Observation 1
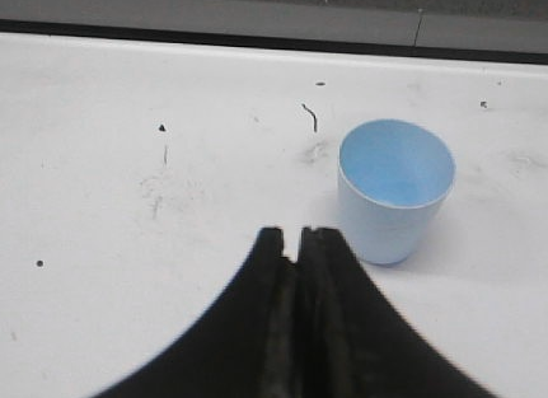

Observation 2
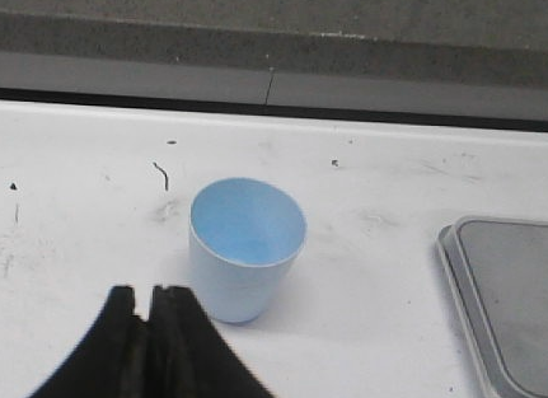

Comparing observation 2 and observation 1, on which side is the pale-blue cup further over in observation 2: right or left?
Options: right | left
left
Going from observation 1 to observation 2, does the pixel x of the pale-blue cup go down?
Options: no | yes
yes
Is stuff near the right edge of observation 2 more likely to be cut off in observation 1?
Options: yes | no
yes
